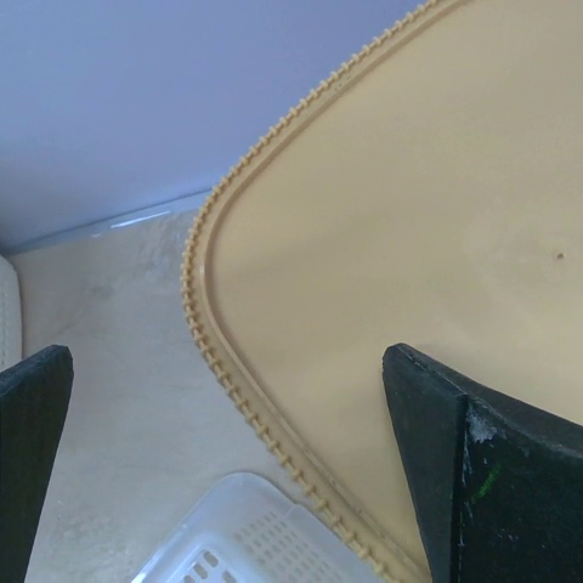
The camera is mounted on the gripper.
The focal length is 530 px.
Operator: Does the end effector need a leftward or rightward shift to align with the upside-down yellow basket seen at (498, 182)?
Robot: Right
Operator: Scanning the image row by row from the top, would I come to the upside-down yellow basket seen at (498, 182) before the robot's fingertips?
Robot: Yes
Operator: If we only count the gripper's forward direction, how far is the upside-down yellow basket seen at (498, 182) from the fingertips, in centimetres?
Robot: About 5.5 cm
